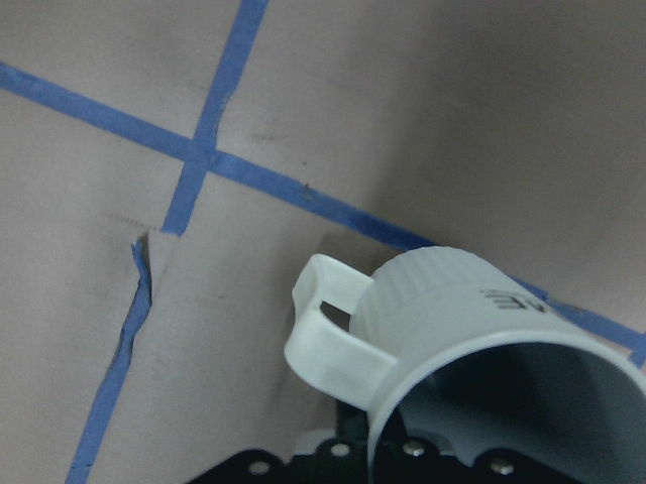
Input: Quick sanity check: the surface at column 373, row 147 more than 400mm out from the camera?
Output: Nope
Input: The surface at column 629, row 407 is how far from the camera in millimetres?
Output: About 134mm
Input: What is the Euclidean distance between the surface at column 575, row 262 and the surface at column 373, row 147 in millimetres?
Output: About 116mm
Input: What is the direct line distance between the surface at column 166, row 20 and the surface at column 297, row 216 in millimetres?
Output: About 96mm
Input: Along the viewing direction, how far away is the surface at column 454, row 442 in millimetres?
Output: About 188mm
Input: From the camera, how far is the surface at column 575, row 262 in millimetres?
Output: About 229mm
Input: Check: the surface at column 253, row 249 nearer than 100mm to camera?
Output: Nope
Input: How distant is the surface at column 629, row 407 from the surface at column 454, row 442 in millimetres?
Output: About 73mm
